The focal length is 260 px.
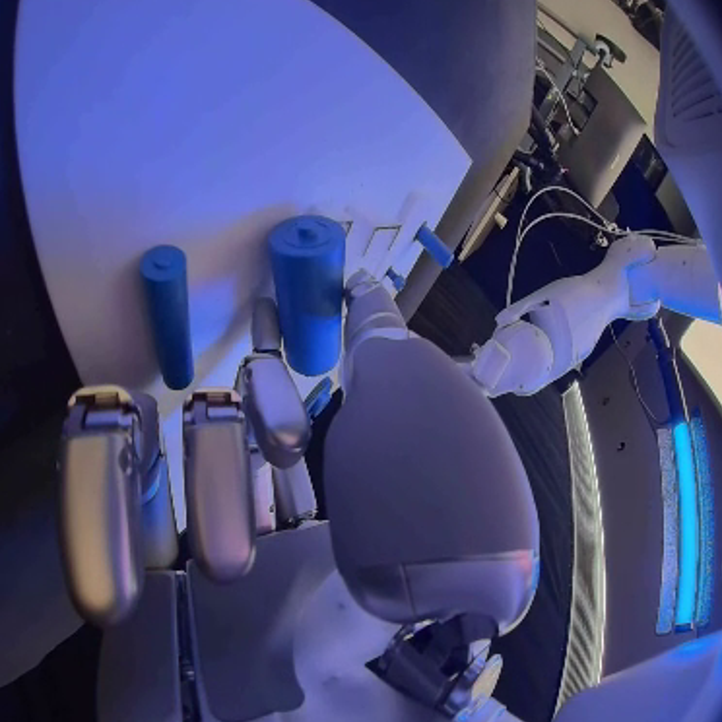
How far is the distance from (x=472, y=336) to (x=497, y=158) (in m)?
1.515

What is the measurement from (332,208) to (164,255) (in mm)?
79

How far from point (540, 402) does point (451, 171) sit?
7.504 feet

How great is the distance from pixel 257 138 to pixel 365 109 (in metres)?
0.053

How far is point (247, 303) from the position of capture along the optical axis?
0.346 ft

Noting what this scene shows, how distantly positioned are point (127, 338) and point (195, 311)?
26 millimetres

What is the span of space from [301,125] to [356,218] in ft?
0.221

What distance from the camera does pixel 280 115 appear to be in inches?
2.50

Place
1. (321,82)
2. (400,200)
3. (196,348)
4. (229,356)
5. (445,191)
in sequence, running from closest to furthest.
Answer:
(321,82)
(196,348)
(229,356)
(400,200)
(445,191)

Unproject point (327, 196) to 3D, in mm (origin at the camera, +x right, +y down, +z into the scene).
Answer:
(-13, -58, 106)

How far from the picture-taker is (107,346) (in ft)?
0.179

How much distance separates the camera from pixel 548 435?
69.75 inches

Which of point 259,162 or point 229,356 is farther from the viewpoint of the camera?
point 229,356

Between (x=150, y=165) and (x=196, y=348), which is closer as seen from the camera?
(x=150, y=165)

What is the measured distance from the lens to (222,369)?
117 millimetres

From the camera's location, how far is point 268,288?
0.112m

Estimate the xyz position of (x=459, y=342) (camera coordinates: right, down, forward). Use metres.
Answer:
(0.650, -0.100, 1.684)

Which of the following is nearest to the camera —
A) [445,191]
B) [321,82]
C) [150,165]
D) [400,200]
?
[150,165]

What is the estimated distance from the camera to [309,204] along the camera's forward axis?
0.326 ft

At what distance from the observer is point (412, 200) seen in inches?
7.31

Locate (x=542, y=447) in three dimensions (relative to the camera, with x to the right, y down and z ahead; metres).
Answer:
(1.330, 0.475, 1.629)

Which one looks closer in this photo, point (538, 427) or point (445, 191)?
point (445, 191)

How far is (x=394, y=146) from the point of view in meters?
0.123
